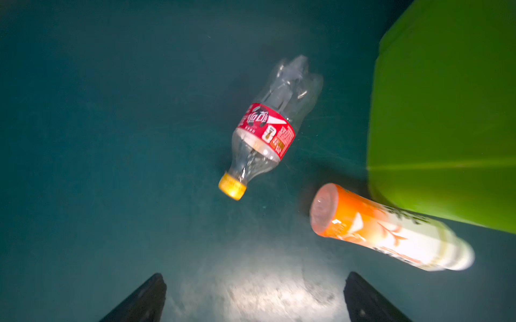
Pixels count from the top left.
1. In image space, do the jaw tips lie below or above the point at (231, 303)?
Above.
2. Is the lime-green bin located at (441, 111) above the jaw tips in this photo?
Yes.
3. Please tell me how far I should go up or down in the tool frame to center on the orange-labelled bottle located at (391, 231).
Down: 5.4 centimeters.
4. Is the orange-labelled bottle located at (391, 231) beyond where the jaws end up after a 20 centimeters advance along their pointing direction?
No.
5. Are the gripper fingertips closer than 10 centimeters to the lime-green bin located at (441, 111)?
No.
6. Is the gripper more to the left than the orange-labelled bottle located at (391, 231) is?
Yes.
